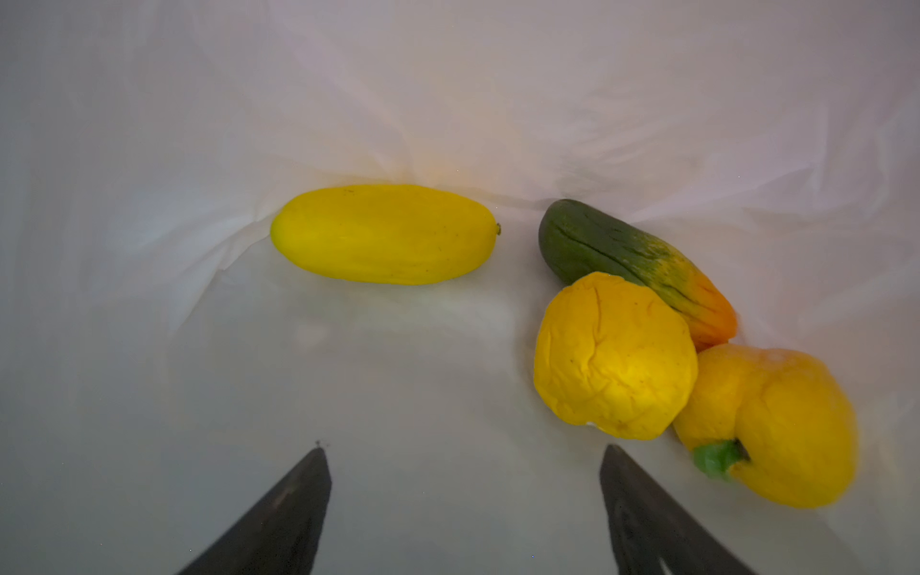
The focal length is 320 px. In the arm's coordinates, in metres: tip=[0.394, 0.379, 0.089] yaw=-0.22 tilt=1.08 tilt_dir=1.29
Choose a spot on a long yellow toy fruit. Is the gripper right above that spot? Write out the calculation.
Long yellow toy fruit: at (383, 234)
Where the gripper would land: (441, 486)
Offset right in the picture ≈ -0.038 m
Offset up in the picture ≈ 0.105 m
Picture right, in the arm's axes = (cos(yaw), sin(yaw)) = (cos(-0.22), sin(-0.22)) = (0.976, -0.218)
Picture up, in the arm's axes = (-sin(yaw), cos(yaw)) = (0.218, 0.976)
Move = offset right × picture right + offset up × picture up = -0.038 × (0.976, -0.218) + 0.105 × (0.218, 0.976) = (-0.014, 0.111) m
Goal = tip + move = (0.394, 0.379) + (-0.014, 0.111) = (0.380, 0.490) m
Length of the move = √((-0.014)² + 0.111²) = 0.112 m
Lined up (within 0.02 m)? 0.112 ≥ 0.02, so no
